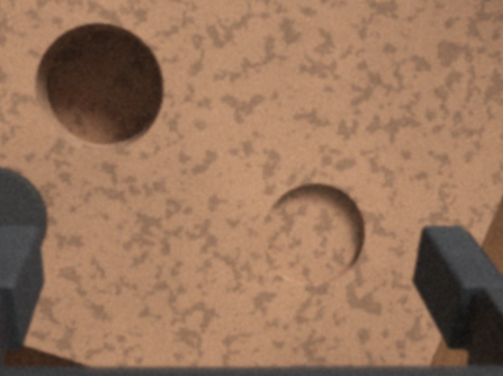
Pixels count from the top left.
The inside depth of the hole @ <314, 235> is 0.004 m.
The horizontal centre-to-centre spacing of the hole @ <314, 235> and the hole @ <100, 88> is 0.085 m.
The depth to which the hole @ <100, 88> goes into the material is 0.028 m.
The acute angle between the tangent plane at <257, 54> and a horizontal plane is 0°.
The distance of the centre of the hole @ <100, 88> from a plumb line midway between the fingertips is 0.049 m.
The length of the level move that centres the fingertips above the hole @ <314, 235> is 0.039 m.
